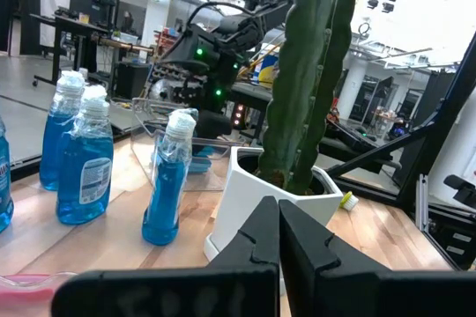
If a tape measure were stretched from the blue bottle @ [85, 181] to the white cap @ [180, 126], which way would it unroll in the image, left or right?
=> right
If the white cap @ [180, 126] were nudged slightly to the right from the camera's view, would the white cap @ [180, 126] and the blue bottle @ [85, 181] end up closer together or further apart?
=> further apart
After turning the picture upside down, would the white cap @ [180, 126] end up nearer the bottom edge than the blue bottle @ [85, 181]?
=> yes
